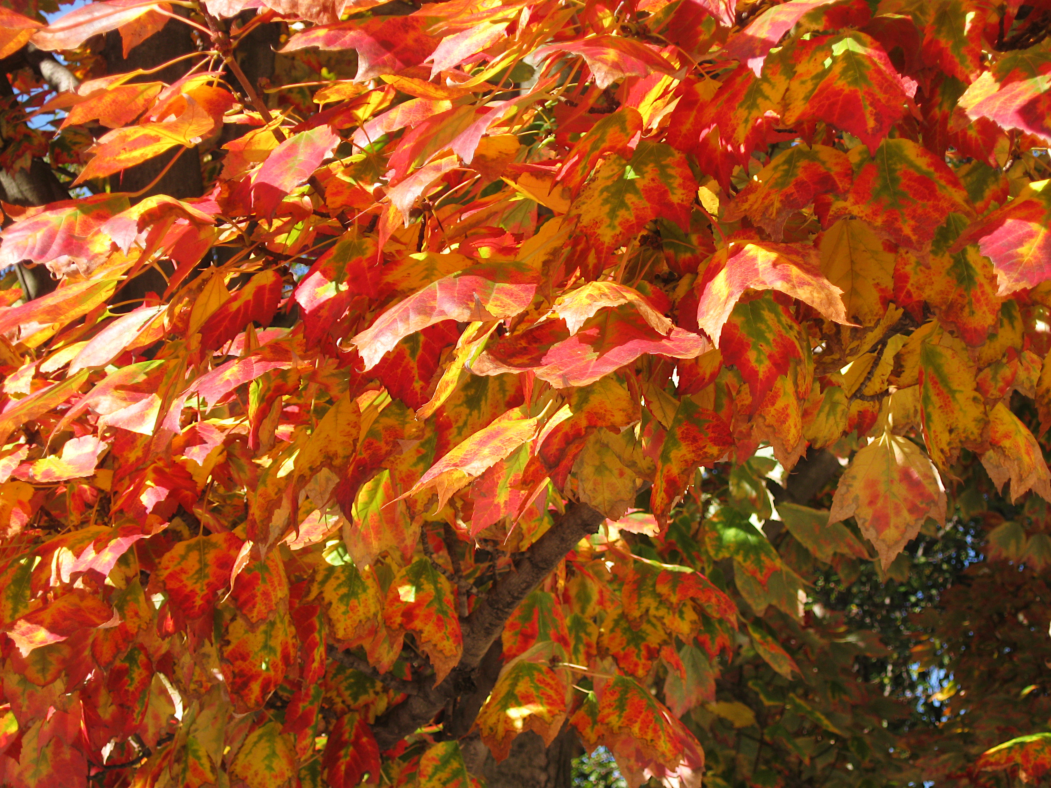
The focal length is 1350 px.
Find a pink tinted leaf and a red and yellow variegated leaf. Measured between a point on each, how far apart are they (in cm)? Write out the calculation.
Pink tinted leaf: pixel (291, 166), depth ~ 88.1 cm
Red and yellow variegated leaf: pixel (584, 348), depth ~ 77.3 cm
Offset in the image plane ~ 22.4 cm
Depth offset = 88.1 - 77.3 = 10.8 cm
Distance = sqrt(offset in the image plane**2 + depth offset**2) = sqrt(22.4**2 + 10.8**2) = 24.9 cm
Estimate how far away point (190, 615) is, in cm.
111.5
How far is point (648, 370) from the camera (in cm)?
92.9
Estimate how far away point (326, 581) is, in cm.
126.0
